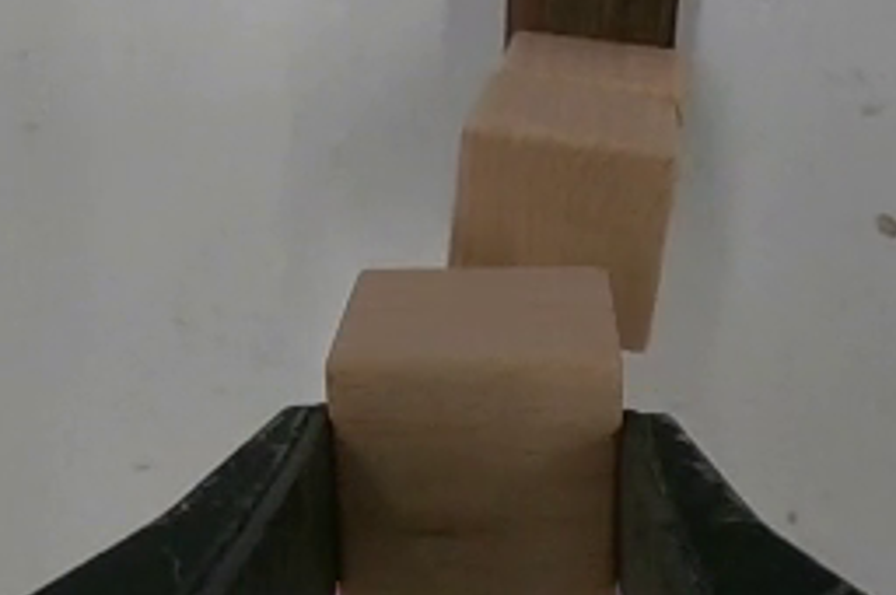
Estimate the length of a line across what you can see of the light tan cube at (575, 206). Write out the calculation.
Actual span ≈ 2.8 cm
Endpoints: (461, 187), (668, 223)
Apparent span = √((668 − 461)² + (223 − 187)²) = 210 px
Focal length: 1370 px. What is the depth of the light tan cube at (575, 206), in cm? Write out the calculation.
Distance = focal length × actual span / apparent span = 1370 × 2.8 / 210 = 18.3 cm
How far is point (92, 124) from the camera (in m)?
0.281
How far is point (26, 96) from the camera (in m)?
0.280
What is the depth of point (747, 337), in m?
0.288
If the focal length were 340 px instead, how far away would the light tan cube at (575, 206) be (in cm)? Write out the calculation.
Distance = focal length × actual span / apparent span = 340 × 2.8 / 210 = 4.5 cm
